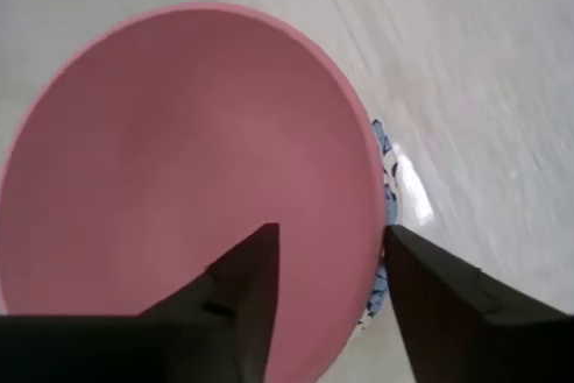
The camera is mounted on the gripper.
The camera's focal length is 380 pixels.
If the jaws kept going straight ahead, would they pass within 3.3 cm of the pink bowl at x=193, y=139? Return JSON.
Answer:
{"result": false}
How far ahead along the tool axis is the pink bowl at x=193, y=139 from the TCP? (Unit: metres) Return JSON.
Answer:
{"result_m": 0.082}
